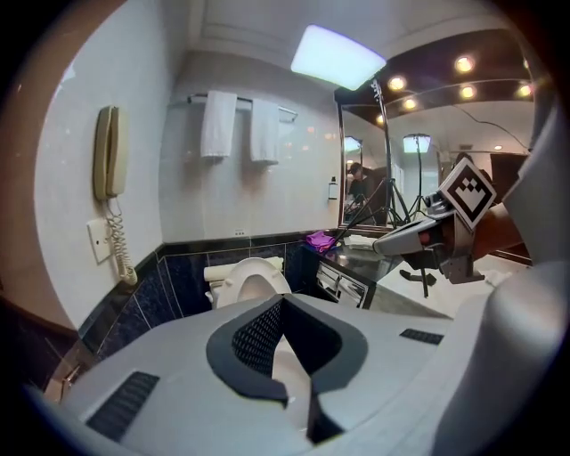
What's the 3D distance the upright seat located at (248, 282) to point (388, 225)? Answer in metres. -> 1.044 m
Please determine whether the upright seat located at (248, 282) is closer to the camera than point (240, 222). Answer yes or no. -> yes
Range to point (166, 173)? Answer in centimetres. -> 50.1 cm
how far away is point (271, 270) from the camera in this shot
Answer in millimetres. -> 610 mm
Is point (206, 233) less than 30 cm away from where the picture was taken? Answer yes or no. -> no
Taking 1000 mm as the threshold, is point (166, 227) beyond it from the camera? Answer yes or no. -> no
